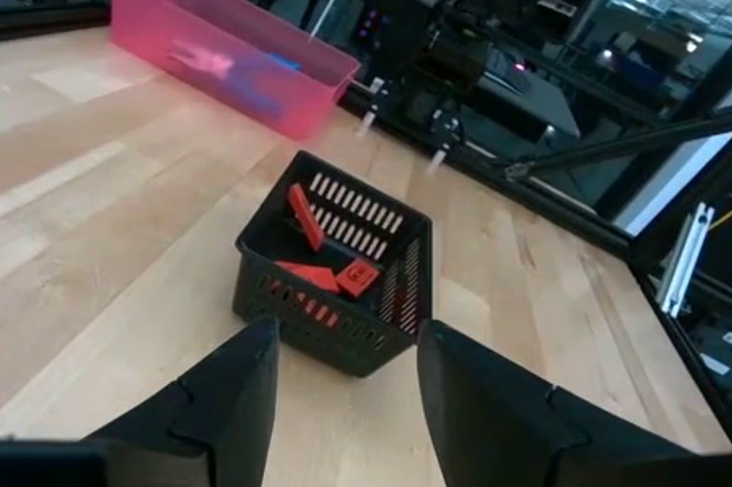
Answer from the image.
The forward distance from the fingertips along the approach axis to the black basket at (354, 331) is 15 centimetres.
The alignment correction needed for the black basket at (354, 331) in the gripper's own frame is 2 centimetres to the right and 8 centimetres down.
